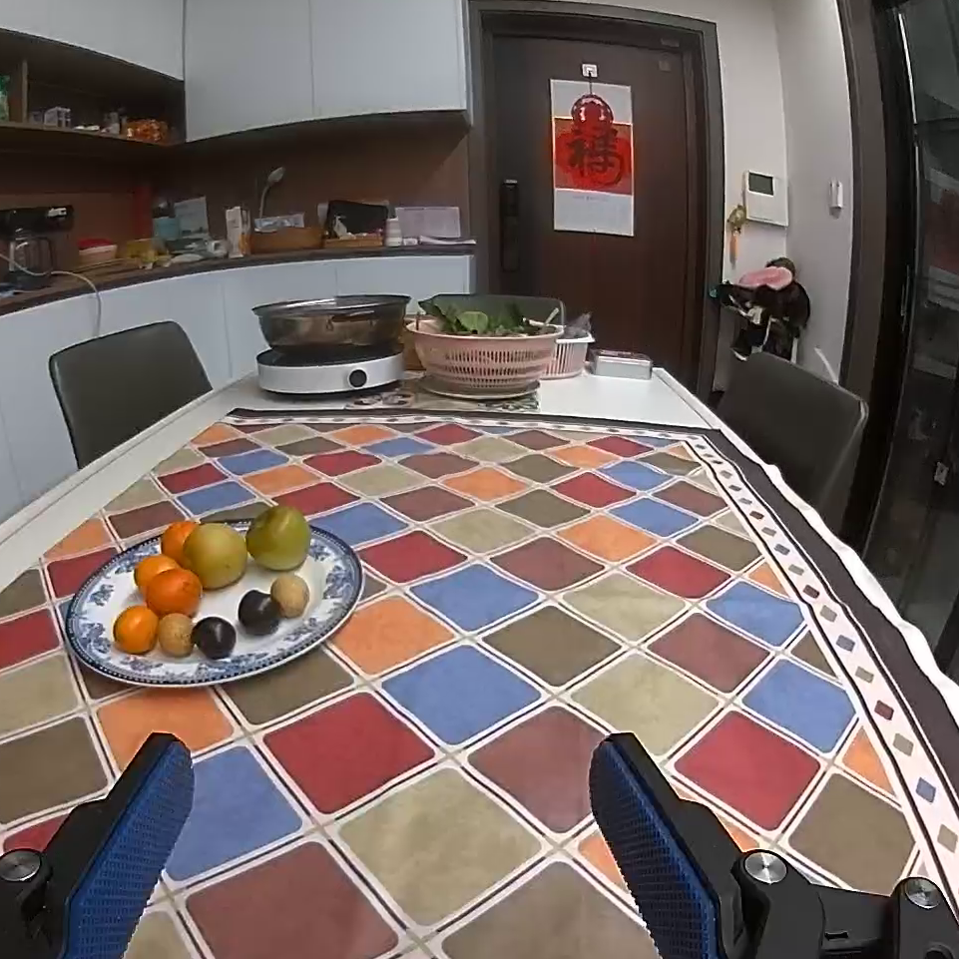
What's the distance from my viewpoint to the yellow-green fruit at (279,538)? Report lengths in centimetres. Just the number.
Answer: 44.1
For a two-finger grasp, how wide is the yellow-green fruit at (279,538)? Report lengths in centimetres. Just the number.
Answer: 4.6
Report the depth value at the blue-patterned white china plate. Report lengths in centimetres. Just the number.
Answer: 45.1
